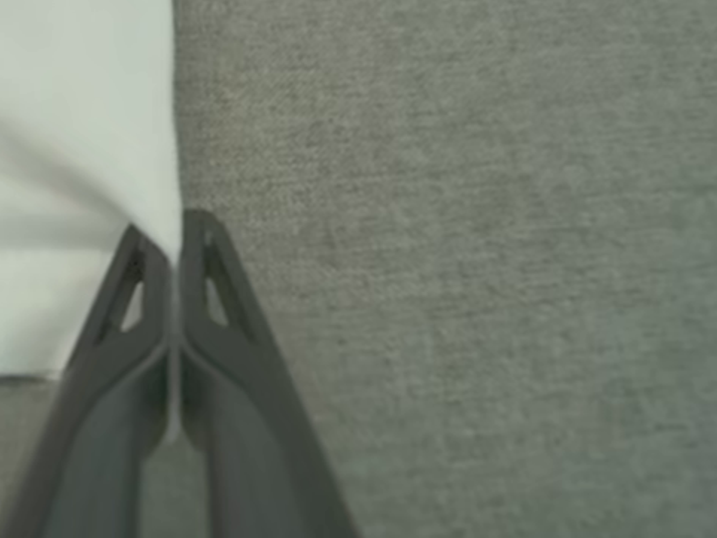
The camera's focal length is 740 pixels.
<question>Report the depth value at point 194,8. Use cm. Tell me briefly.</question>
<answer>The camera sees point 194,8 at a depth of 13.3 cm.</answer>
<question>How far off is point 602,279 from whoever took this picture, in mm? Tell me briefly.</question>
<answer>The z-distance from the camera to point 602,279 is 124 mm.</answer>
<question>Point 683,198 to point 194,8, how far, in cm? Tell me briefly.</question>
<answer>distance from point 683,198 to point 194,8 is roughly 8.8 cm</answer>
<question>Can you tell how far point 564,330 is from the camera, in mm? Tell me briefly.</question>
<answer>Point 564,330 is at a depth of 120 mm.</answer>
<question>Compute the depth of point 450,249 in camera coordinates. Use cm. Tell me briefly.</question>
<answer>From the viewpoint of this photo, point 450,249 is 12.1 cm away.</answer>
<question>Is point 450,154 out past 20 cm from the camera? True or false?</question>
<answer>False.</answer>
